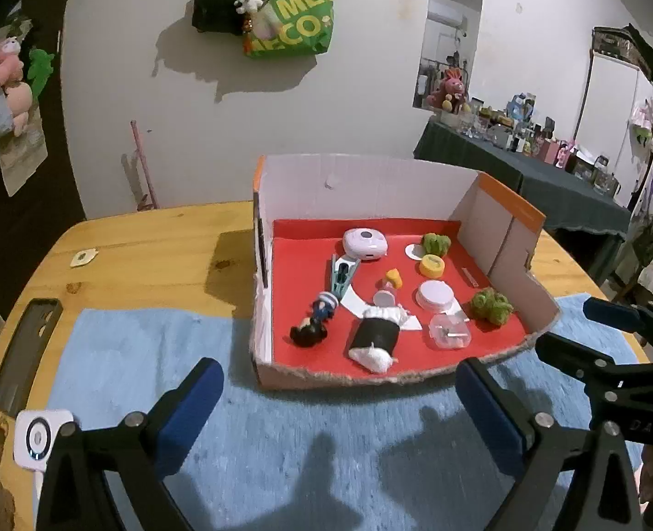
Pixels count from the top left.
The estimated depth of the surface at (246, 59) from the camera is 90.9 centimetres.
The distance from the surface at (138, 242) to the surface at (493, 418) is 43.6 centimetres.
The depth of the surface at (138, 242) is 34.4 centimetres.
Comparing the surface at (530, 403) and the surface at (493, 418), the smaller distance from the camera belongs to the surface at (493, 418).
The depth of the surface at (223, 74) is 93.2 centimetres.
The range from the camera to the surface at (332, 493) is 13.8 centimetres.
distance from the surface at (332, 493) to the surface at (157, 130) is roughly 140.1 centimetres
